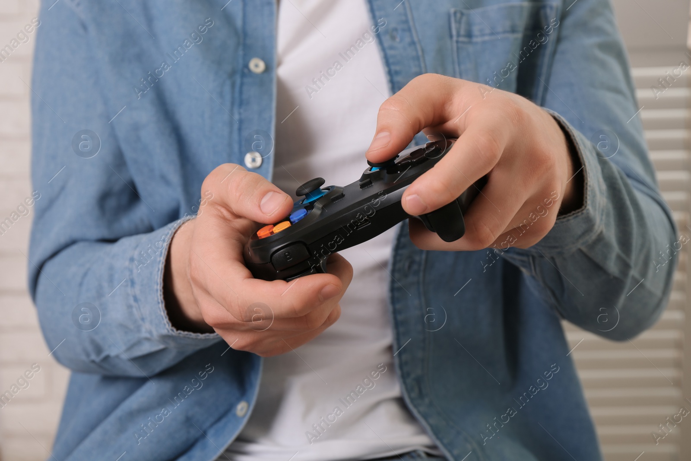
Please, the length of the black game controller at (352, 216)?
14.5 centimeters
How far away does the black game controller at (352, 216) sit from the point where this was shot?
37.0 centimeters
